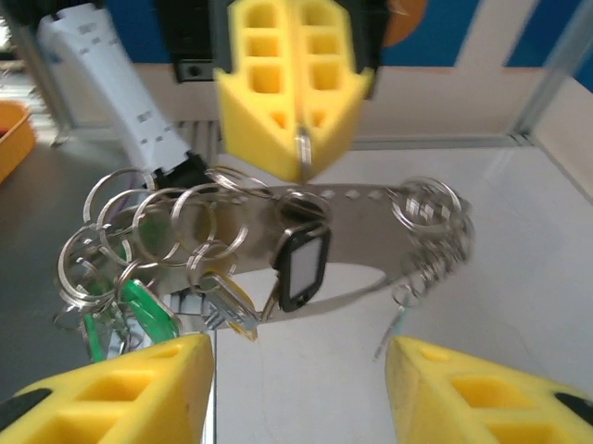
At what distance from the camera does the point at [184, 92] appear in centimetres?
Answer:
71 cm
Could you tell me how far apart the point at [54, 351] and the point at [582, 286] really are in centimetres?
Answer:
75 cm
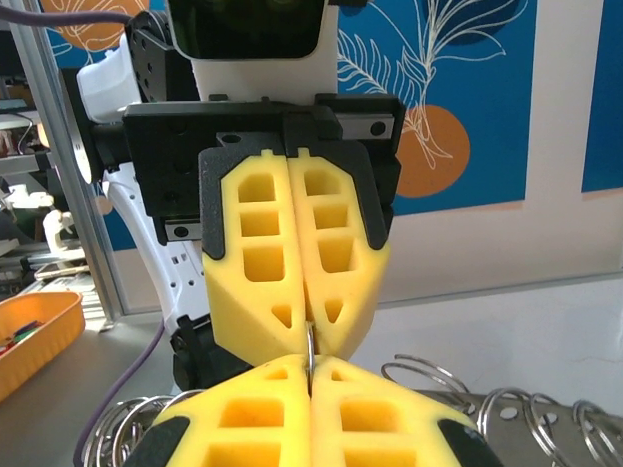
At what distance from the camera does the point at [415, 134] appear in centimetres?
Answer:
67 cm
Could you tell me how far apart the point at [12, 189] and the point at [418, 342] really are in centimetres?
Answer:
110 cm
